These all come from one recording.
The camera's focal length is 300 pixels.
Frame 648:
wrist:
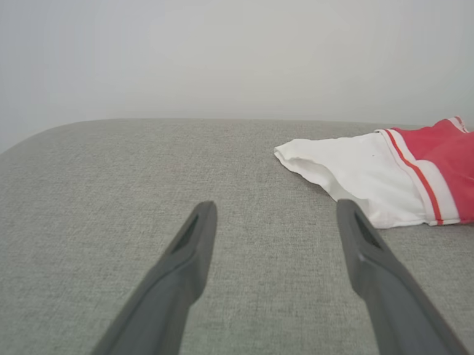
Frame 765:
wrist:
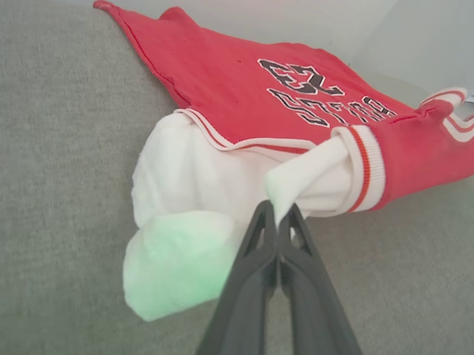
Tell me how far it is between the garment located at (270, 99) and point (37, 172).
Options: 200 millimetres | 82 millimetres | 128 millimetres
200 millimetres
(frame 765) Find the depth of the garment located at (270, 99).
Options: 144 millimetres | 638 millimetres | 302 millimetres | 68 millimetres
302 millimetres
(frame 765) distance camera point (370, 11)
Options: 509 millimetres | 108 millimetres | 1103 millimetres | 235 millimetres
509 millimetres
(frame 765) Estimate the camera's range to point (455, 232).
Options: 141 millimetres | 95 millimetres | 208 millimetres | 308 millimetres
308 millimetres
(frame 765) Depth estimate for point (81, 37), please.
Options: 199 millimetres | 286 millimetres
286 millimetres
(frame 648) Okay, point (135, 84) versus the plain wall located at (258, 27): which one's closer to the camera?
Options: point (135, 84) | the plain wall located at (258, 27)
the plain wall located at (258, 27)
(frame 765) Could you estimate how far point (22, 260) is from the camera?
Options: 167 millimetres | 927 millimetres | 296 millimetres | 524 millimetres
167 millimetres
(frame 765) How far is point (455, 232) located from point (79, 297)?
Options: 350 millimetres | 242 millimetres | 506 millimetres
350 millimetres
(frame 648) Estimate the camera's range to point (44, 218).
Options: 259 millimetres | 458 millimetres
259 millimetres
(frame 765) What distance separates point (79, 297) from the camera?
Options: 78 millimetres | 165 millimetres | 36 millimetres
165 millimetres
